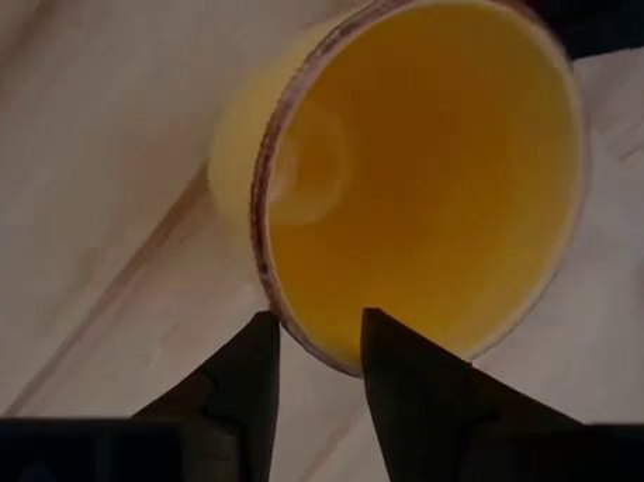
How long is a straight line from the fingertips to the mug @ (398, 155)? (Unit: millimeters) Tell me briefly.
It measures 70 mm.
